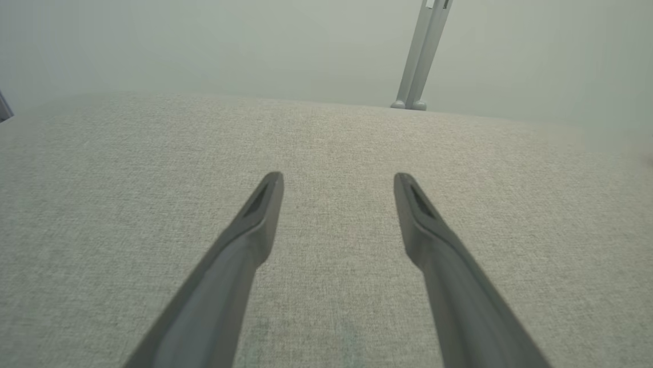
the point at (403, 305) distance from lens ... 6.2 inches
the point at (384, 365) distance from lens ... 5.4 inches
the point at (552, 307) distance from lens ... 6.5 inches
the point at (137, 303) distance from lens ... 5.7 inches
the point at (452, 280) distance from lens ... 2.8 inches
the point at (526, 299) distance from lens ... 6.6 inches
